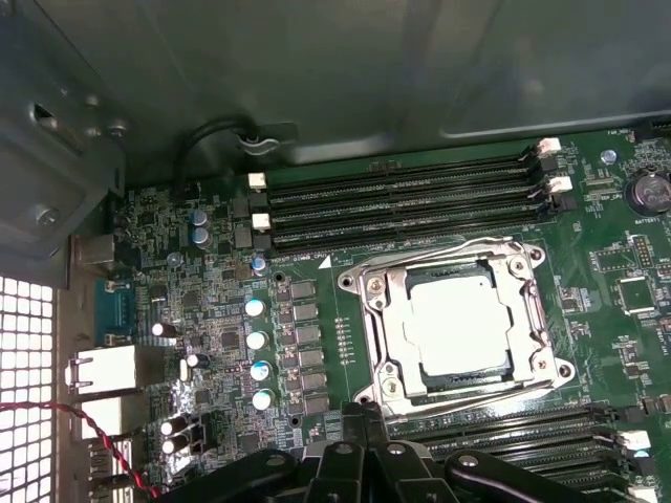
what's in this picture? A green server-style motherboard mounted in a metal case, with a CPU in its socket, memory slots on both sides of it, and a black gripper at the bottom edge.
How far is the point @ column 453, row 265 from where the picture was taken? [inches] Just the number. 7.8
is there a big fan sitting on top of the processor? No, no fan on it.
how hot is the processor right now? Can't tell its temperature from a photo.
